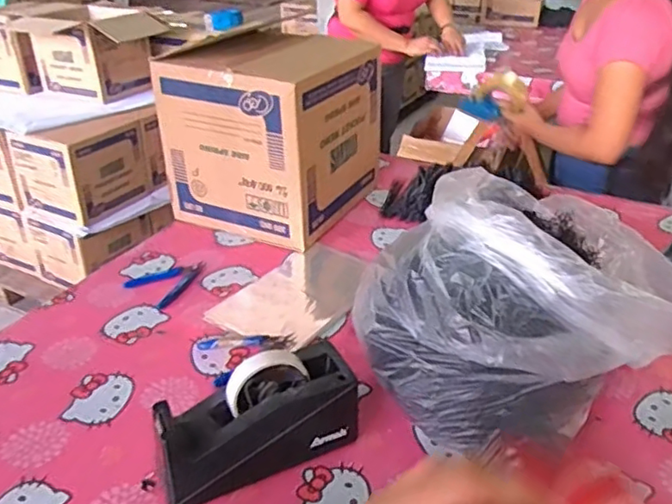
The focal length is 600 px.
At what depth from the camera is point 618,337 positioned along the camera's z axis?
0.623 metres

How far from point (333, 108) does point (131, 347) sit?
48.9 centimetres

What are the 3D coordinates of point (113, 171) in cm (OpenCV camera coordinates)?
(-82.1, -30.7, 226.6)

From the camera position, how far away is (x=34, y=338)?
874mm

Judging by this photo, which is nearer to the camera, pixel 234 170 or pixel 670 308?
pixel 670 308

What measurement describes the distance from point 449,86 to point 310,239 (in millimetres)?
1462

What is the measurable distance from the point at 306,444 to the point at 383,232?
52.0 centimetres

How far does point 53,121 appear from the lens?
2.183m

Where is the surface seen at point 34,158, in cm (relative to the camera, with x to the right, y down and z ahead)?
(-105.2, -33.4, 215.9)

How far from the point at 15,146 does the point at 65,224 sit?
0.323 metres

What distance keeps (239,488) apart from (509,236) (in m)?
0.378

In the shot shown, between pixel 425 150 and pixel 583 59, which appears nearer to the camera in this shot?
pixel 583 59

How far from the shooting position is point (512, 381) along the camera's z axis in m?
0.641

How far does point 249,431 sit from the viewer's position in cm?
60.7

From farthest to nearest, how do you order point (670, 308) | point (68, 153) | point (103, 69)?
point (103, 69) > point (68, 153) > point (670, 308)

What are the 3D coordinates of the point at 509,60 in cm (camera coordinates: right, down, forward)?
(71.9, -79.2, 237.8)

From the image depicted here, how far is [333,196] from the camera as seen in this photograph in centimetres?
108.2

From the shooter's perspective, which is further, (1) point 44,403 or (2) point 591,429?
(1) point 44,403

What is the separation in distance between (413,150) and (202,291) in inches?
78.48

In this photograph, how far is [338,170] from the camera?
1.075 meters

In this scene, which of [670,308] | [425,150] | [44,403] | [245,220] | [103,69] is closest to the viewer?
[670,308]

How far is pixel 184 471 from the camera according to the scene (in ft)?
1.943

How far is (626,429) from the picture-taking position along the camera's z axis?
2.220ft
